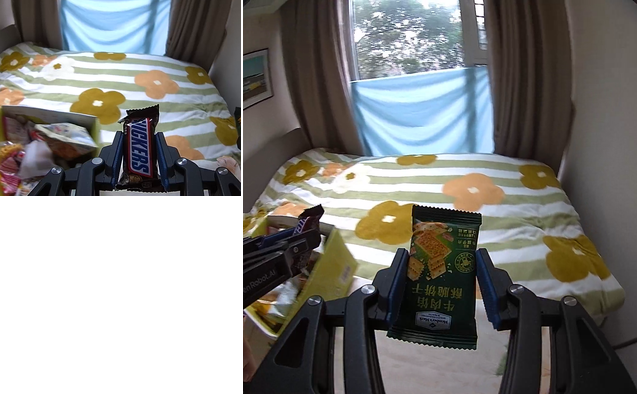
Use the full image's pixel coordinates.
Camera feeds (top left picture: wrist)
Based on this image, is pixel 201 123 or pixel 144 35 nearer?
pixel 201 123

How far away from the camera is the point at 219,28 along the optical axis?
0.851 metres

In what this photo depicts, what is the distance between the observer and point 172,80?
0.879m

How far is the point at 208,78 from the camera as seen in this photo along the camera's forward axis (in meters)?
0.909

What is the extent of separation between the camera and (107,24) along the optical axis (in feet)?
3.922

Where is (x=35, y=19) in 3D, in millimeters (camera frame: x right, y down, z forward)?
(-906, -800, 1036)

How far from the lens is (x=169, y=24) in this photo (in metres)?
1.011

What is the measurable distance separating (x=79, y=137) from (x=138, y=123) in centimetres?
14.9

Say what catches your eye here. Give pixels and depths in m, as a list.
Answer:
- green-striped flower blanket (117, 80): 0.851 m
- blue cloth (115, 18): 1.156 m

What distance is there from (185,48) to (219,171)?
130.2cm

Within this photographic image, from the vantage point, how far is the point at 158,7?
3.401ft

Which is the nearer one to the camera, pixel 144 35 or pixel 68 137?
pixel 68 137

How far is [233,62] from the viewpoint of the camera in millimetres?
775

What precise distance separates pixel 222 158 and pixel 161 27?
124.5 centimetres

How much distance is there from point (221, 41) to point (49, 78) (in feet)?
4.717

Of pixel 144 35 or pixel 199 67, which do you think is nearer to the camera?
pixel 199 67

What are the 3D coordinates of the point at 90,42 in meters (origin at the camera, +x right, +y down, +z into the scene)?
(-0.327, -0.577, 1.328)

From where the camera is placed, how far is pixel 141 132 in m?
0.109
